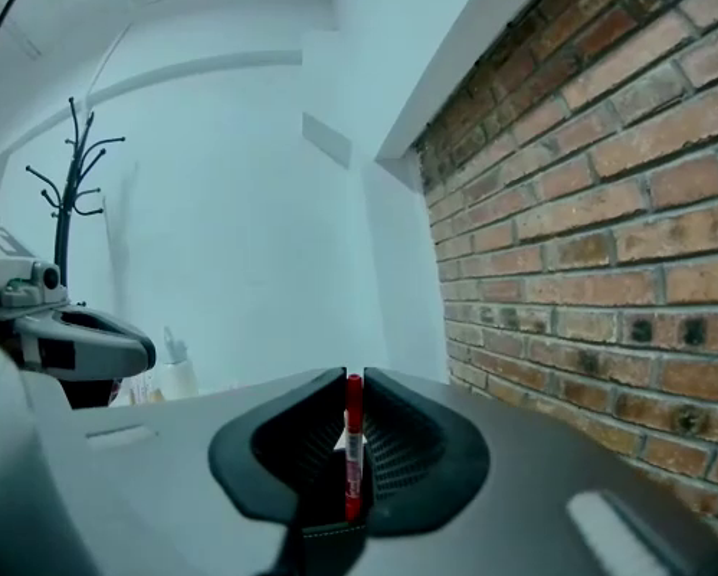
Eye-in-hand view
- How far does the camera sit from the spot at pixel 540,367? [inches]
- 12.9in
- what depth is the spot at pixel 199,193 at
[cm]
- 63.8cm
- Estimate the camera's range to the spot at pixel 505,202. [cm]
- 35.6cm
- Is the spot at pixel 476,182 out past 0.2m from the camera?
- Yes
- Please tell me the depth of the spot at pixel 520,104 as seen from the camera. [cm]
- 25.4cm
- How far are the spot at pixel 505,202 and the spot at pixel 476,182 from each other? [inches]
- 3.6in
